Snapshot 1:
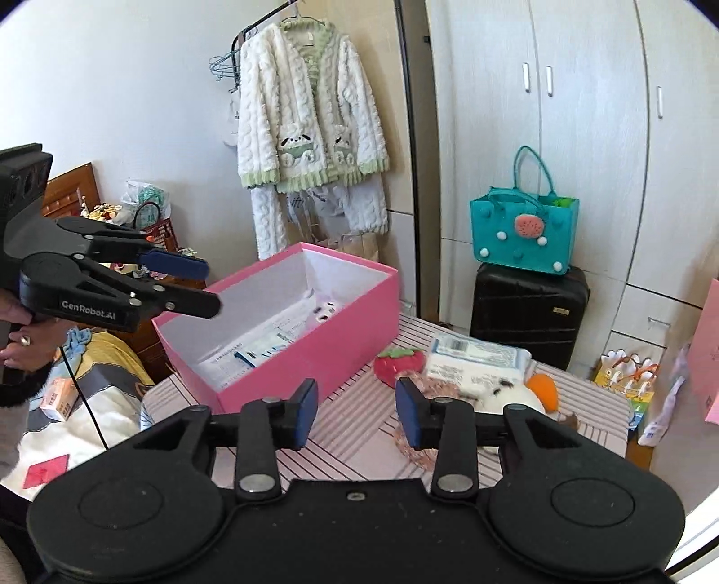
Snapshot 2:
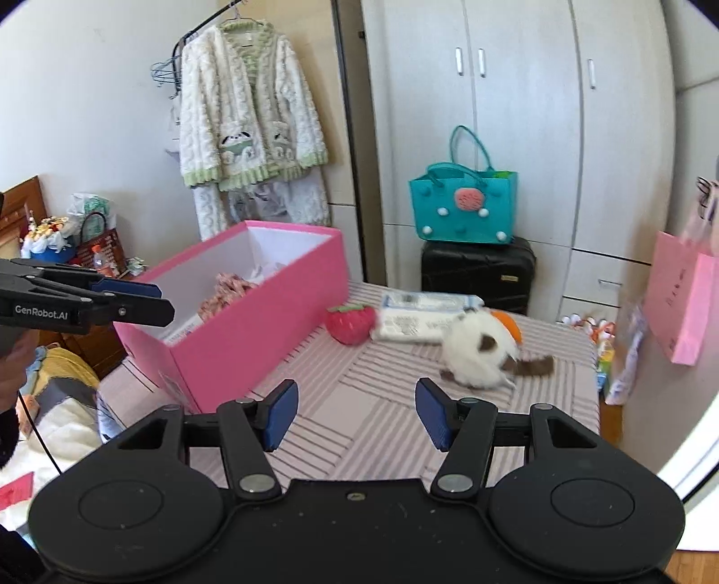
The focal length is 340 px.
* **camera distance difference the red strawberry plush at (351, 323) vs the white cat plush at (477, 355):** 10.1 cm
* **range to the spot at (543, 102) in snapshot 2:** 72.3 cm
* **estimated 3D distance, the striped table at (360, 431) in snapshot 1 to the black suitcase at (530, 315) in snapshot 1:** 70.3 cm
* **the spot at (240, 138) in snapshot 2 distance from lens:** 93.5 cm
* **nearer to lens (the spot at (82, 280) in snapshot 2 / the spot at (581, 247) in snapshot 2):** the spot at (82, 280) in snapshot 2
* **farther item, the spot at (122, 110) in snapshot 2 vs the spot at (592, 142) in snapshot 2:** the spot at (122, 110) in snapshot 2
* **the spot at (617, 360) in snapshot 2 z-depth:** 87.3 cm
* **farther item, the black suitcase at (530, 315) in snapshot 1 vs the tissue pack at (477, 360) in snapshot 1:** the black suitcase
